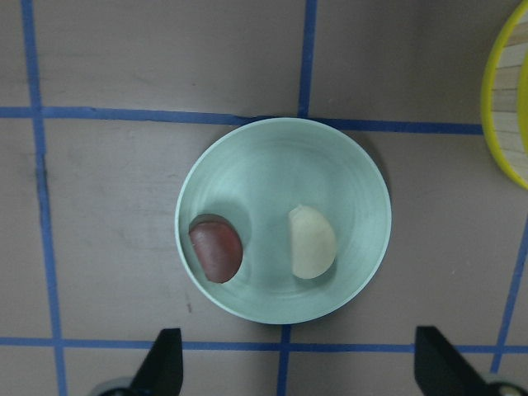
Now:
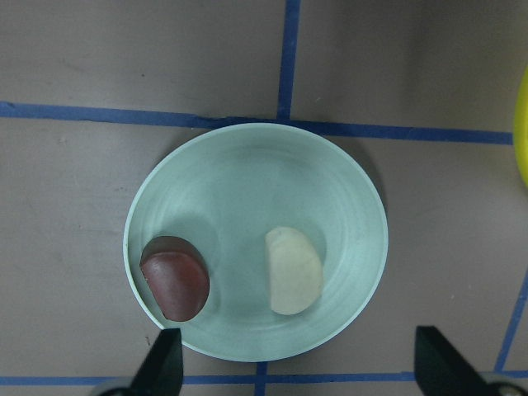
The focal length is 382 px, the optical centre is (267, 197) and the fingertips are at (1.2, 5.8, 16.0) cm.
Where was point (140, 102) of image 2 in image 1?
[191, 105]
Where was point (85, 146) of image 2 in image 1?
[147, 141]
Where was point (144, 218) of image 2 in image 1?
[191, 198]
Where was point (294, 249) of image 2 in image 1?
[312, 220]
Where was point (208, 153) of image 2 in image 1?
[242, 145]
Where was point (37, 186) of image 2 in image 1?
[108, 173]
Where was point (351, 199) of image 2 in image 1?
[359, 182]
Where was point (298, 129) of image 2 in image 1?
[314, 122]
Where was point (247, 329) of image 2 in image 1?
[274, 297]
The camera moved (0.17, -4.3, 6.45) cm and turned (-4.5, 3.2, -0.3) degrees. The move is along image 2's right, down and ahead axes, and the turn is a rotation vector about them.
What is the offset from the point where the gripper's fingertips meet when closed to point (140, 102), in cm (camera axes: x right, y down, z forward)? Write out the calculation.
Same point in image 1: (191, 105)
Lens distortion: small
Corrected for the turn = (191, 105) rotated by (4.5, -3.2, 0.3) degrees = (167, 71)
Shift in y = 71 - 102 = -31 px
Pixels from centre = 71 - 197 = -126 px
Depth = (focal length · move down - pixels from centre · move ahead) / shift = (382 · (-4.3) - (-126) · 6.45) / (-31) = (-1642.6 - (-812.7)) / (-31) = -829.9 / (-31) = 26.8 cm
Right of the camera = (x - centre x) · depth / focal length = (140 - 267) · 26.8 / 382 = -8.9 cm
Down from the camera = (y - centre y) · depth / focal length = (102 - 197) · 26.8 / 382 = -6.7 cm
From the fingertips = (right, down, depth) - fingertips = (-8.9, -6.7, 26.8) - (1.2, 5.8, 16.0) = (-10.1, -12.5, 10.8) cm
Would closing now pinch that exact spot? no
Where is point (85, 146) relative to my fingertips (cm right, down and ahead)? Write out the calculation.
Same point in image 1: (147, 141)
Lens distortion: small
Corrected for the turn = (147, 141) rotated by (4.5, -3.2, 0.3) degrees = (121, 108)
Shift in y = 108 - 146 = -38 px
Pixels from centre = 108 - 197 = -89 px
Depth = (focal length · move down - pixels from centre · move ahead) / shift = (382 · (-4.3) - (-89) · 6.45) / (-38) = (-1642.6 - (-574.05)) / (-38) = -1068.55 / (-38) = 28.1 cm
Right of the camera = (x - centre x) · depth / focal length = (85 - 267) · 28.1 / 382 = -13.4 cm
Down from the camera = (y - centre y) · depth / focal length = (146 - 197) · 28.1 / 382 = -3.8 cm
From the fingertips = (right, down, depth) - fingertips = (-13.4, -3.8, 28.1) - (1.2, 5.8, 16.0) = (-14.6, -9.6, 12.1) cm
Would closing now pinch that exact spot? no
